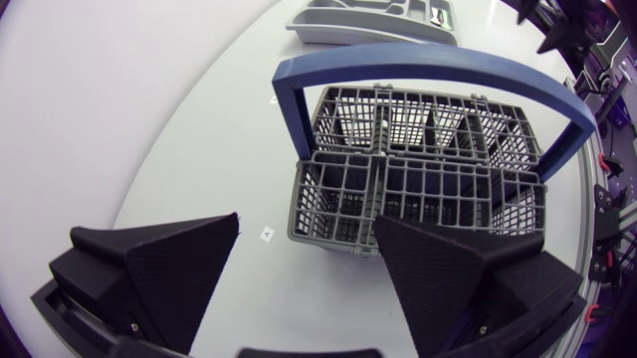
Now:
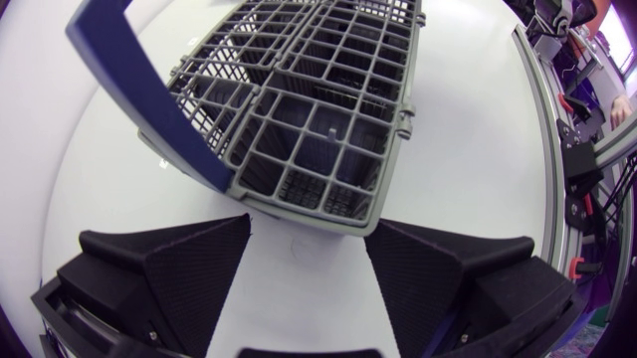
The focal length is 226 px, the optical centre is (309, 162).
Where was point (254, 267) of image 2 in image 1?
[358, 327]
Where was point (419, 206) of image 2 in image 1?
hidden
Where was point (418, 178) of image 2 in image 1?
hidden
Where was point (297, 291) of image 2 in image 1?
[390, 343]
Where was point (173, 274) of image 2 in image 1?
on the gripper
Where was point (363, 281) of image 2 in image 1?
hidden
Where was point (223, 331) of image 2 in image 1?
out of view
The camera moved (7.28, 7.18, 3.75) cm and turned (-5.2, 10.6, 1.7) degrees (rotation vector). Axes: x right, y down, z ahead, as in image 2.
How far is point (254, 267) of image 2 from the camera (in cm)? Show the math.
Same point in image 1: (358, 327)
Lens distortion: too large to triangulate
Depth ≈ 19.2 cm
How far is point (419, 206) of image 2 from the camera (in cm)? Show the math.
Same point in image 1: hidden, so can't triangulate
Depth ≈ 19.9 cm
